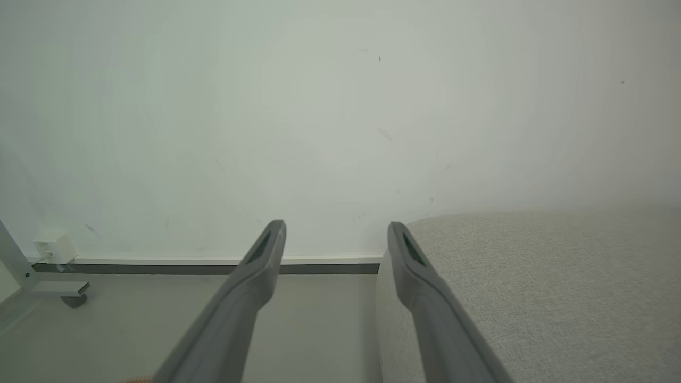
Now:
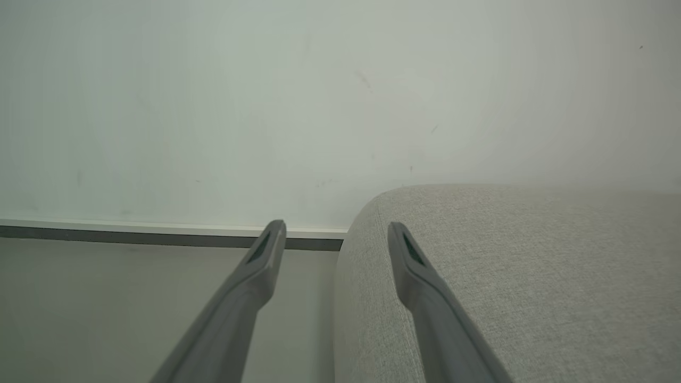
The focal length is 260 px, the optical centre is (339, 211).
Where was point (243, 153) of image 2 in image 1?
[296, 198]
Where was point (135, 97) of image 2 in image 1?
[217, 163]
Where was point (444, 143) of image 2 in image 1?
[459, 176]
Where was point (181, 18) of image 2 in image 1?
[251, 106]
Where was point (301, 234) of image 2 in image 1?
[344, 260]
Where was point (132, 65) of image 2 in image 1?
[216, 141]
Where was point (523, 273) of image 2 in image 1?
[506, 275]
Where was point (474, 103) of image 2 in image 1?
[481, 143]
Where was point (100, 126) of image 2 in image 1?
[189, 185]
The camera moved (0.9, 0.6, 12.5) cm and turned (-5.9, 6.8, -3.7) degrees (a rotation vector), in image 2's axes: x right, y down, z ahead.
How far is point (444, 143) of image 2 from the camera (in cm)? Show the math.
Same point in image 1: (459, 176)
Lens distortion: small
Corrected for the turn = (459, 176) rotated by (5.9, -6.8, 3.7) degrees = (428, 157)
Disparity in x = 428 - 444 = -16 px
Pixels from centre = 428 - 339 = 89 px
Depth = (focal length × move right - pixels from centre × move ahead) / disparity = (260 × 0.9 - 89 × 12.5) / (-16) = (234 - 1112.5) / (-16) = -878.5 / (-16) = 54.9 cm
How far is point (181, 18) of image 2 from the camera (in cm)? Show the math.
Same point in image 1: (251, 106)
Lens distortion: too large to triangulate
Depth by eye ≈ 41.9 cm
